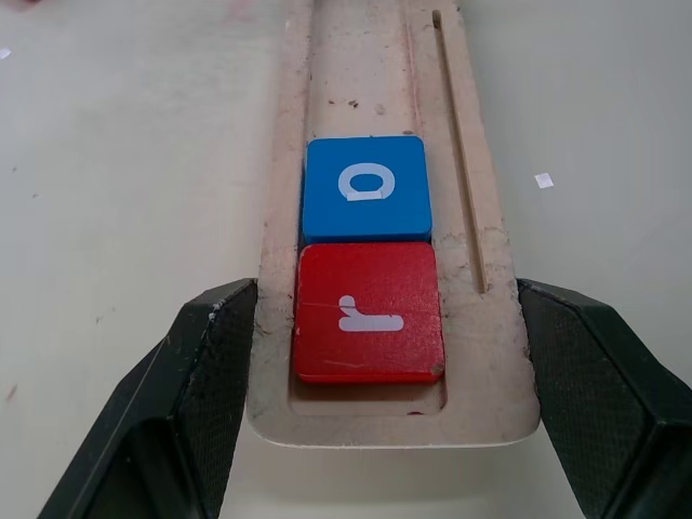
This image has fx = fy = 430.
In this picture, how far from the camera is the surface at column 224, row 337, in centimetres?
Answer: I'd say 8 cm.
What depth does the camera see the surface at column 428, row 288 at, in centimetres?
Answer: The depth is 9 cm.
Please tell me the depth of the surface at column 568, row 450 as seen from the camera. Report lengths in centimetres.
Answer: Close to 8 cm.
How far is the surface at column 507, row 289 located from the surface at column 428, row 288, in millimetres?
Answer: About 20 mm apart.
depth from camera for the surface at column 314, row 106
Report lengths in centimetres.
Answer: Around 13 cm.
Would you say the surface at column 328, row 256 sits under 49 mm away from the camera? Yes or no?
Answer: no
